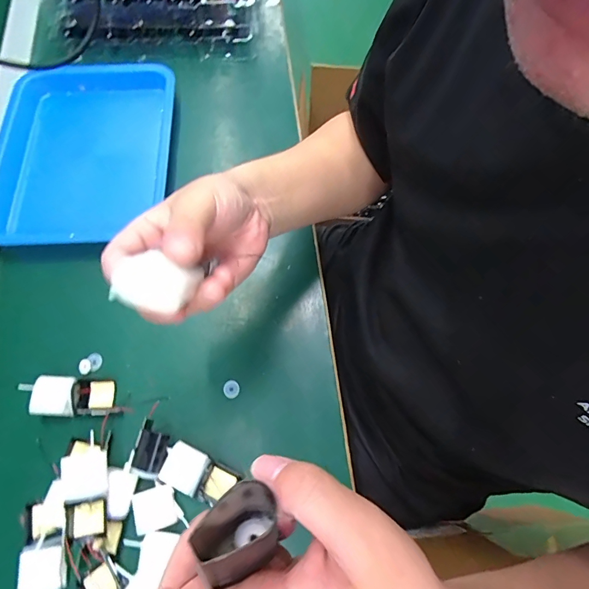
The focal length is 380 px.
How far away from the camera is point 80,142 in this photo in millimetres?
558

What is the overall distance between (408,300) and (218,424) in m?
0.23

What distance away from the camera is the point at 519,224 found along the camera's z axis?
8.67 inches

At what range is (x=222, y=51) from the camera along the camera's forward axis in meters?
0.59

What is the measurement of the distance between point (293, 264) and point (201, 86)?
0.33 m

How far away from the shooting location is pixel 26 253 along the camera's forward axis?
18.21 inches

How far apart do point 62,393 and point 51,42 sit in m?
0.53

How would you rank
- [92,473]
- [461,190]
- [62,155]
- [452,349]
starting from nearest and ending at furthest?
[461,190], [452,349], [92,473], [62,155]

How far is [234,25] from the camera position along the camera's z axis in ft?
1.87

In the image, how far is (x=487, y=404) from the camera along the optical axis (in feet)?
0.95

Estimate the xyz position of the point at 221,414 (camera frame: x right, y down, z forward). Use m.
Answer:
(-0.078, 0.129, 0.411)

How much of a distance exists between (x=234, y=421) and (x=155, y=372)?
0.10 meters

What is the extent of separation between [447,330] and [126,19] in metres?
0.63

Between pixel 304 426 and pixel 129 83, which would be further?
pixel 129 83

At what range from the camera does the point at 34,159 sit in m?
0.53

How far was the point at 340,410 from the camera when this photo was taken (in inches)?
16.33

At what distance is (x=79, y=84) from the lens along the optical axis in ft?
1.82

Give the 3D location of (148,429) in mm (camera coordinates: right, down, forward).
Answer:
(-152, 140, 401)

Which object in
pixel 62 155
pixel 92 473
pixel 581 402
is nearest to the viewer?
pixel 581 402

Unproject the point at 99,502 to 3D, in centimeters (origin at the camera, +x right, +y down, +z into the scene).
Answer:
(-17.5, 18.7, 34.6)

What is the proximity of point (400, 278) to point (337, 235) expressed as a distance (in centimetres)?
21.2

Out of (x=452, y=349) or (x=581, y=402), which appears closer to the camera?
(x=581, y=402)

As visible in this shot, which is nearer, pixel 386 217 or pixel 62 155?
pixel 386 217
